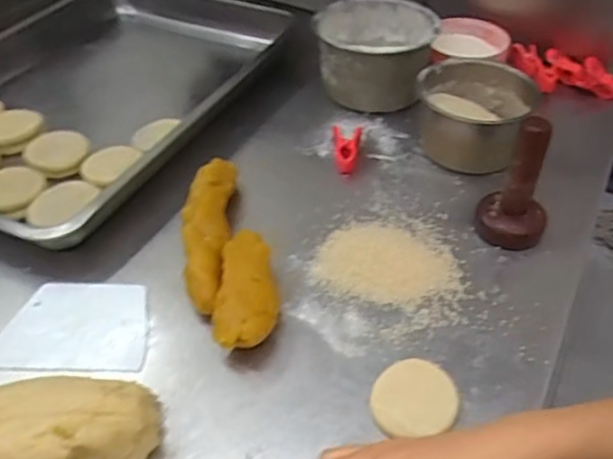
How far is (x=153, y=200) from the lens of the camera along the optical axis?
0.616 metres

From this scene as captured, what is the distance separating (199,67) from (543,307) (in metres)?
0.634

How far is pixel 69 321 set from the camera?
0.517m

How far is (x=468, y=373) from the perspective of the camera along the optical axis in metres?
0.466

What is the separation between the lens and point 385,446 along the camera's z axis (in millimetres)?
362

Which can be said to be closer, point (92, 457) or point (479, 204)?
point (92, 457)

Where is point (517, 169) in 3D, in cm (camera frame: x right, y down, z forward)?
(19.2, -5.4, 52.3)

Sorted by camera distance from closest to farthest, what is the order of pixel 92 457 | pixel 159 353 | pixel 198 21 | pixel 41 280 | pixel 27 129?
pixel 92 457 < pixel 159 353 < pixel 41 280 < pixel 27 129 < pixel 198 21

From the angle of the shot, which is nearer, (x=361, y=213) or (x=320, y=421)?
(x=320, y=421)

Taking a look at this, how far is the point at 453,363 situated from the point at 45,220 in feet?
1.331

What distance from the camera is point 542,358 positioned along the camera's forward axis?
472 mm

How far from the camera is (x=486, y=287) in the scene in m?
0.527

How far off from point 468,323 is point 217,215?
0.250 meters

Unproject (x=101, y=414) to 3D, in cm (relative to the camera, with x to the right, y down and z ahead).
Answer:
(-13.4, 12.3, 40.6)

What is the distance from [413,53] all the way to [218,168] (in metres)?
0.270

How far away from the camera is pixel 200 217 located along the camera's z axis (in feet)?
1.822

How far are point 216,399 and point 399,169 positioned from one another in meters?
0.326

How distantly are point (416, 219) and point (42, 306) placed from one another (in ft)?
1.151

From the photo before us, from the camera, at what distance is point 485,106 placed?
0.704m

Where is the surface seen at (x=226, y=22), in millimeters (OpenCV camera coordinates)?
(-112, -294, 863)

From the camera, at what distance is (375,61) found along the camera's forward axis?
2.239ft

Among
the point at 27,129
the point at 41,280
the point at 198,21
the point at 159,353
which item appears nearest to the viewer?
the point at 159,353

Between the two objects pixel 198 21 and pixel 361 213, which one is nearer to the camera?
pixel 361 213
